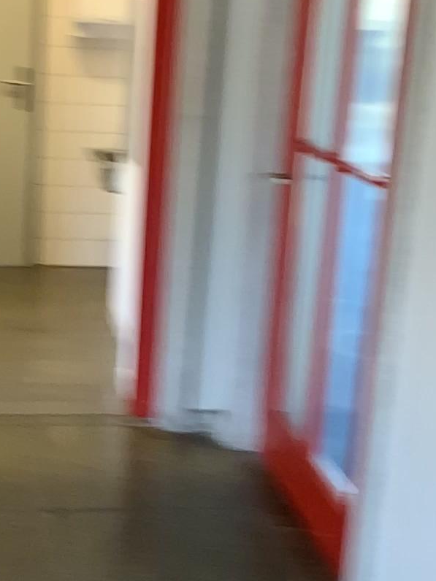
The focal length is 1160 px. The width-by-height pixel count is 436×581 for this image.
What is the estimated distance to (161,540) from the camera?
334 centimetres

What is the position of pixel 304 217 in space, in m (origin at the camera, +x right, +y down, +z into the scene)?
(0.26, -0.22, 3.59)

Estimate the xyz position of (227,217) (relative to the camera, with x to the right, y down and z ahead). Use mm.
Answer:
(31, -248, 3981)

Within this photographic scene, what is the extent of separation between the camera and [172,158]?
403 cm

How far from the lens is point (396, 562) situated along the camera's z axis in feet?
8.79

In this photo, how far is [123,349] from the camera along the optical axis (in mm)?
4599

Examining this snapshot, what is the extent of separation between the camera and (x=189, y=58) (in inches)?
155

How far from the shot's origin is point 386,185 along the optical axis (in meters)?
2.91

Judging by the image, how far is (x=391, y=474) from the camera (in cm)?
271

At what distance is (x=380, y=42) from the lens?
306 centimetres

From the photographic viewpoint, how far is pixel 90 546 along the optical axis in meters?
3.26
